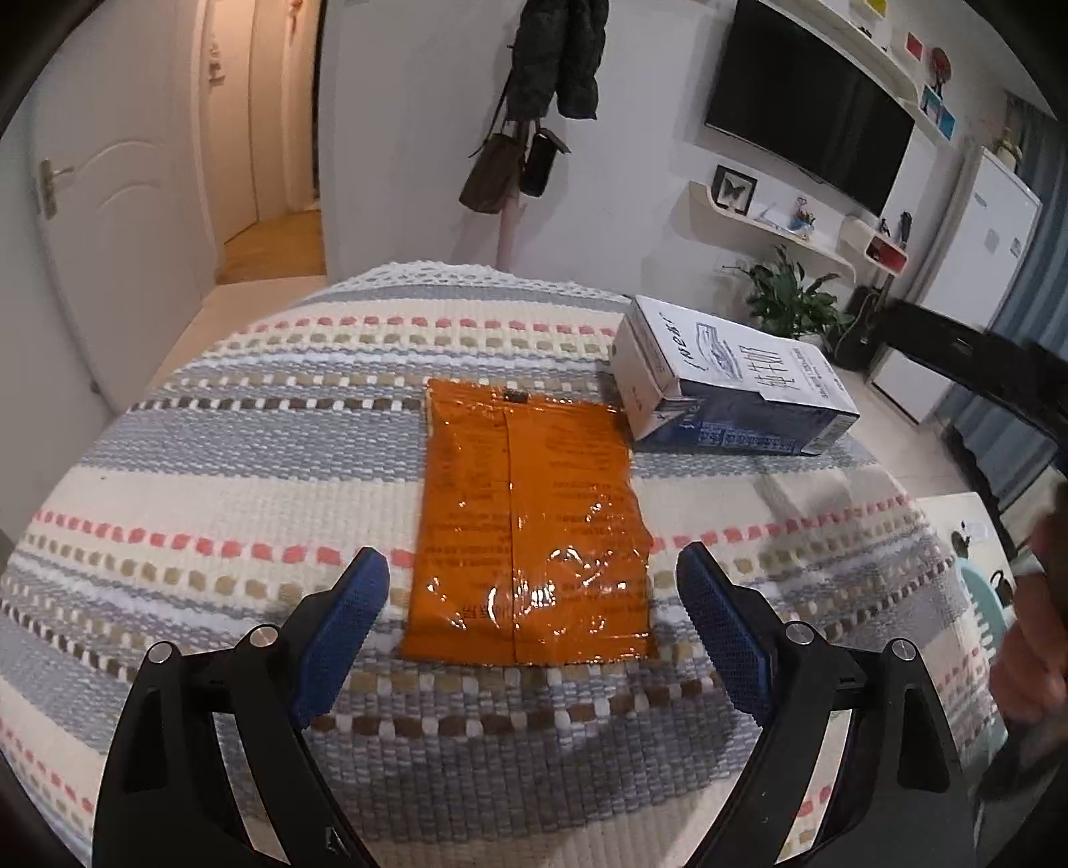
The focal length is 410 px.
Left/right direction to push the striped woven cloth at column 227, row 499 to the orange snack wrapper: right.
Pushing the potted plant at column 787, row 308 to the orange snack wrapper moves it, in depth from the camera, closer
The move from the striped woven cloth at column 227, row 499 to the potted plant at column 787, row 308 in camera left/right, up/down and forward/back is 1.129 metres to the right, 0.553 metres up and 1.231 metres forward.
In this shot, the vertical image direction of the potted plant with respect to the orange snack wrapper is up.
